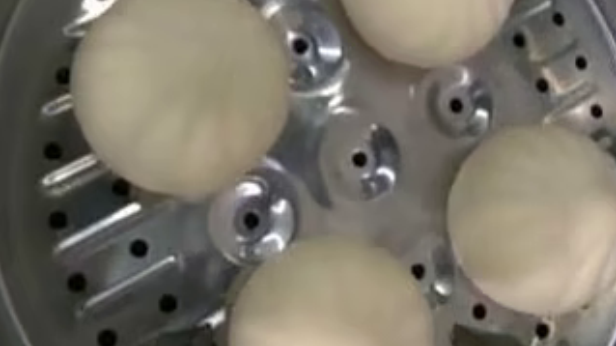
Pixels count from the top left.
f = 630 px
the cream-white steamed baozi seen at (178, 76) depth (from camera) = 0.196 m
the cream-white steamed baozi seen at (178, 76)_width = 0.070 m
